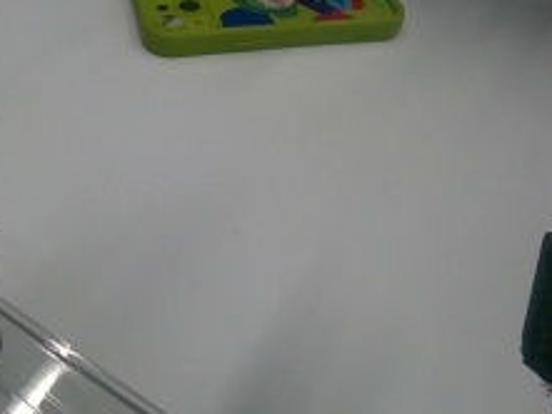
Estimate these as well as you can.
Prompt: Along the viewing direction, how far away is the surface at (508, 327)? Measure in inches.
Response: 8.3 inches

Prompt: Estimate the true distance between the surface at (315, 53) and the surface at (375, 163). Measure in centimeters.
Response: 8.1 centimeters

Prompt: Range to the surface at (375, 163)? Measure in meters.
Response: 0.253 meters

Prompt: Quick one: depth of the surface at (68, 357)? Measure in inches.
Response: 6.7 inches

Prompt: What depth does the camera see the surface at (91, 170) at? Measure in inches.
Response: 8.7 inches

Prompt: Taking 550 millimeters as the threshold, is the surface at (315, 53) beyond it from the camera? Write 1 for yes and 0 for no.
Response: 0

